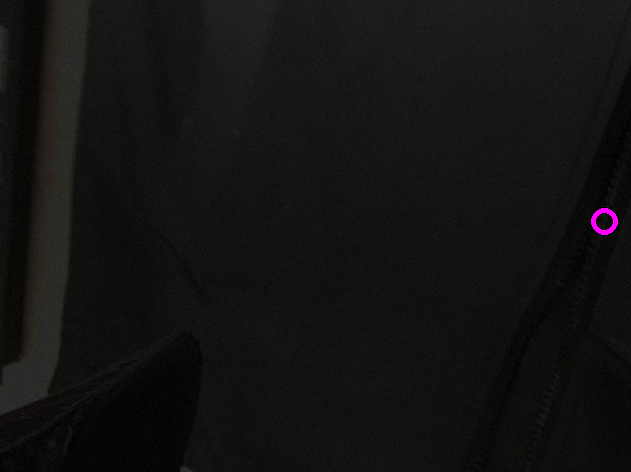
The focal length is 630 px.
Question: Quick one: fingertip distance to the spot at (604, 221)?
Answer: 121 mm.

